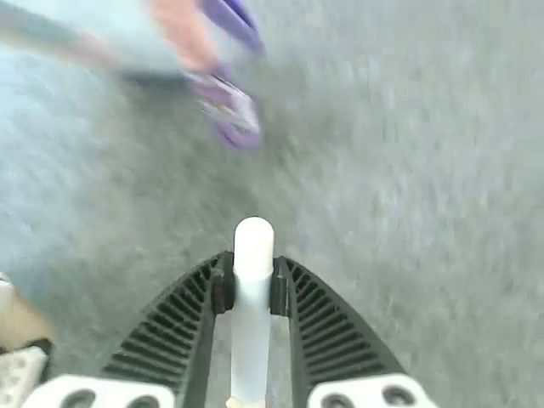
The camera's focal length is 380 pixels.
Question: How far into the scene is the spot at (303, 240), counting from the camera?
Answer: 28.0 cm

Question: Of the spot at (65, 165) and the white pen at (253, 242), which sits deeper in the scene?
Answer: the spot at (65, 165)

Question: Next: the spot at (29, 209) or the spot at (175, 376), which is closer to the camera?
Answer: the spot at (175, 376)

